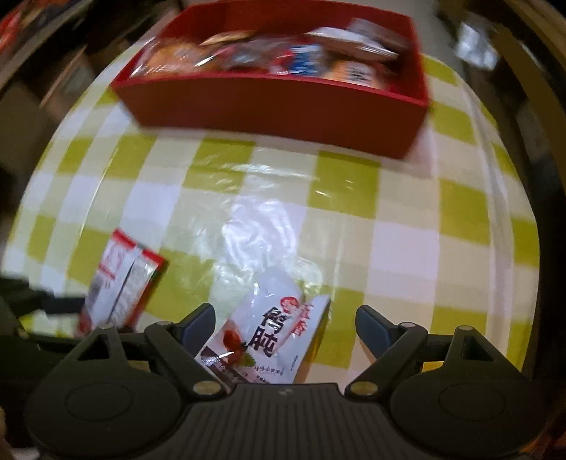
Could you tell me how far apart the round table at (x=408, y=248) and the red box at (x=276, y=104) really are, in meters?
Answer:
0.151 meters
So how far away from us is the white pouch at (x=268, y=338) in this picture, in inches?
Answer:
6.6 inches
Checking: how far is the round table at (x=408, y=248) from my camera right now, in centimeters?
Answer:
18.5 centimeters
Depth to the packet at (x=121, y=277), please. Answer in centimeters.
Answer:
18.9 centimeters
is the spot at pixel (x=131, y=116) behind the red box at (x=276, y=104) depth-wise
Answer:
yes
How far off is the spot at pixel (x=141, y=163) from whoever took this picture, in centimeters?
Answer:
23.4 centimeters
